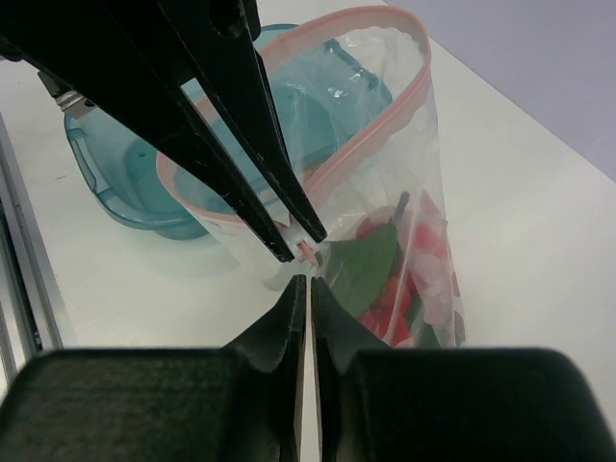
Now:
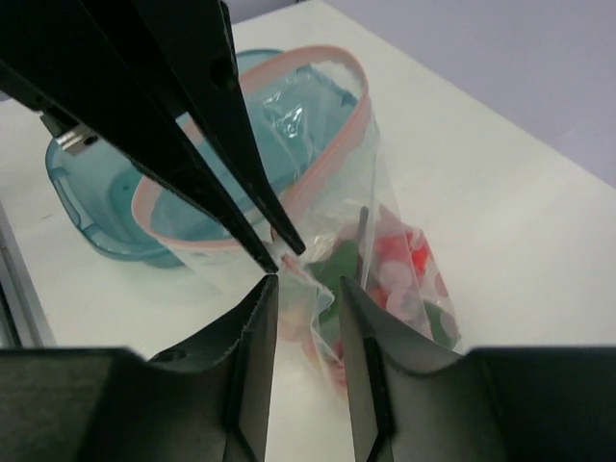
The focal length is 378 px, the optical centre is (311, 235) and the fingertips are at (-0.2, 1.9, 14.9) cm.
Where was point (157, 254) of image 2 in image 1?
[171, 225]
